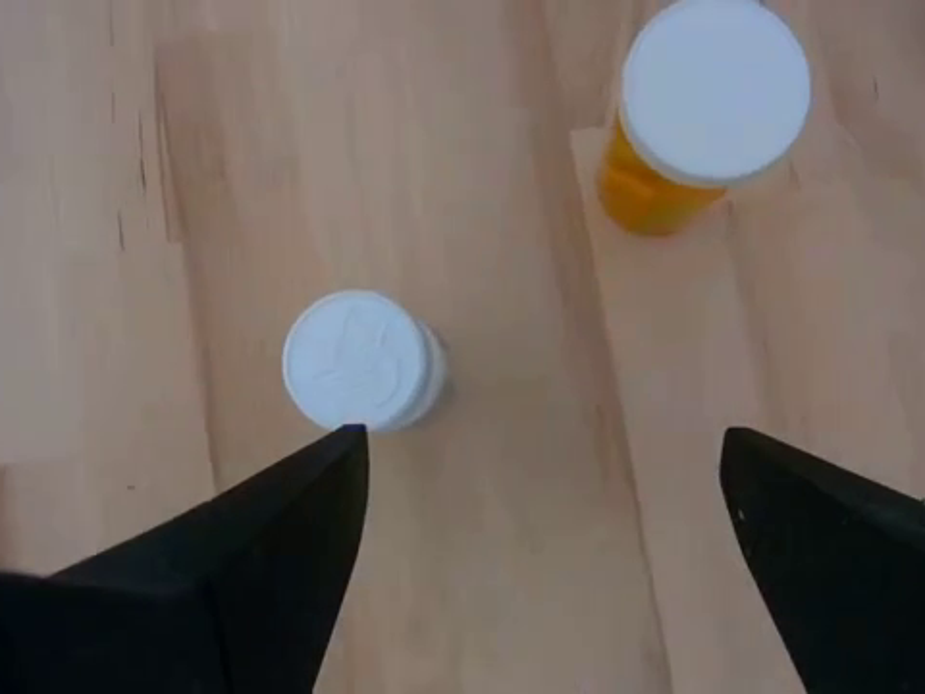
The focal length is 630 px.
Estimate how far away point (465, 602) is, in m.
0.208
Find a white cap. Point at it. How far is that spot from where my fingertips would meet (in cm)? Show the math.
Where the fingertips would meet: at (559, 462), depth ~ 11.0 cm
White cap: at (717, 68), depth ~ 14.4 cm
Forward = object depth - fingertip depth = 14.4 - 11.0 = 3.4 cm
Right of the fingertips ~ 4.0 cm
Down from the fingertips ~ -8.5 cm
Straight-line distance = sqrt(forward**2 + right**2 + down**2) = sqrt(3.4**2 + 4.0**2 + (-8.5)**2) = 10.0 cm
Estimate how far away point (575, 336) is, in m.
0.215
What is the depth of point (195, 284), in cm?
21.6
